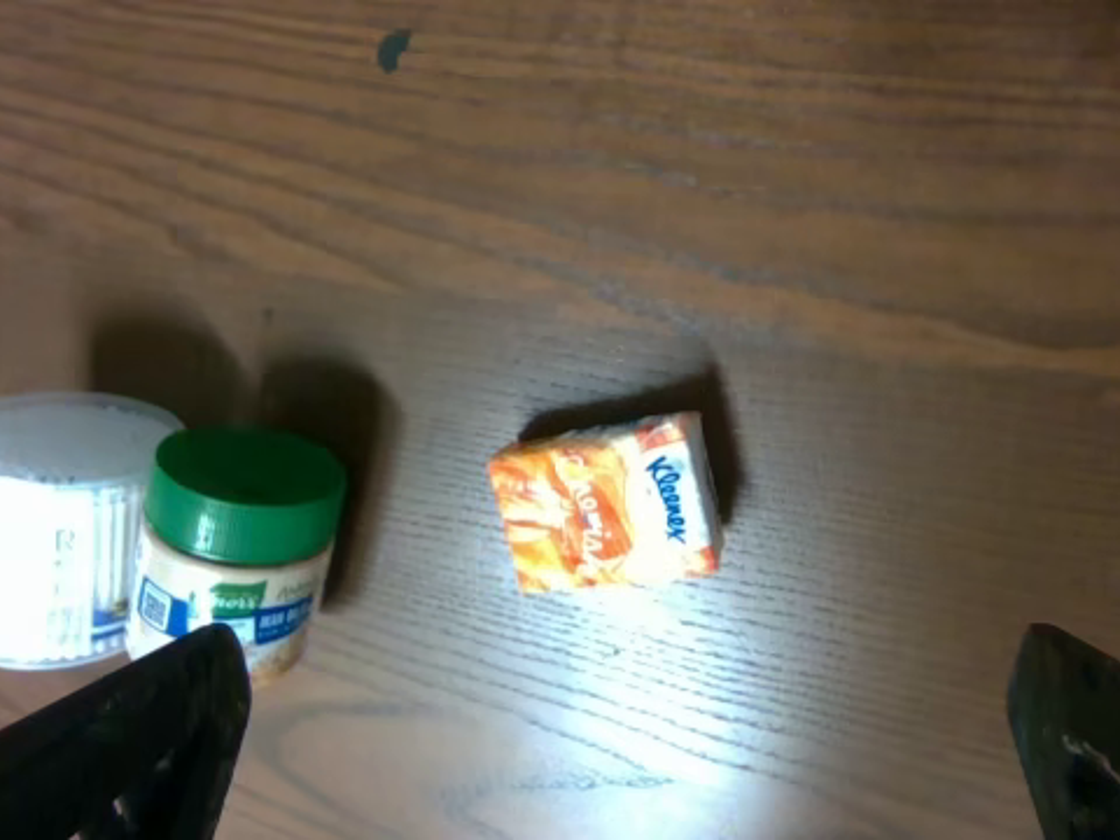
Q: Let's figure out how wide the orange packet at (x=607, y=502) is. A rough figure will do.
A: 5 cm.
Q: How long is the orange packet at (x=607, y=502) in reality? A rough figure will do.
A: 7 cm.
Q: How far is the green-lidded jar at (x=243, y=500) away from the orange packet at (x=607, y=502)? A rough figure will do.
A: 12 cm.
